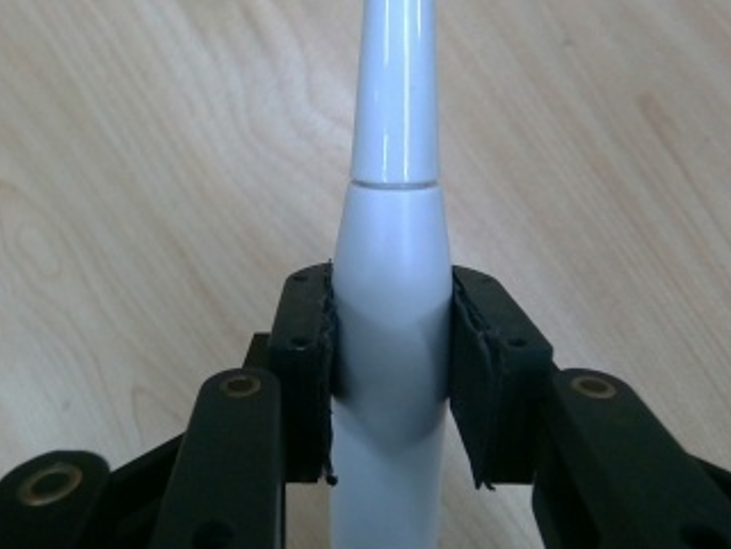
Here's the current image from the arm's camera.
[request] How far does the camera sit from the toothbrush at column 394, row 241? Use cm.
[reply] 8.1
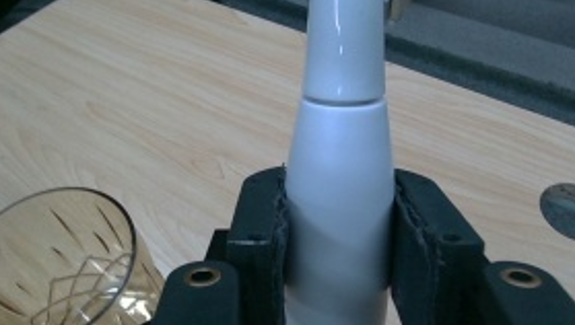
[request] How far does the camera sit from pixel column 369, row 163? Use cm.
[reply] 8.2
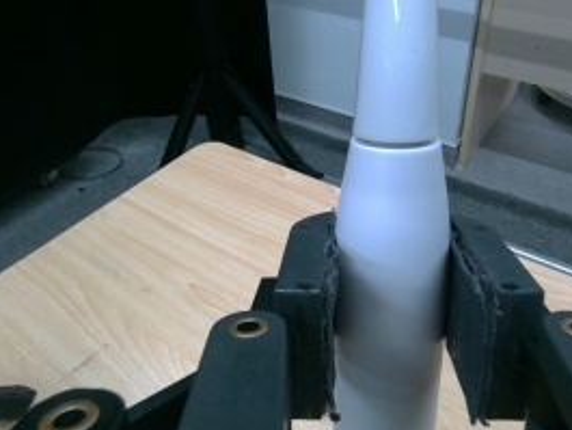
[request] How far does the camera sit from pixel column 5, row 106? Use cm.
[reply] 136.2
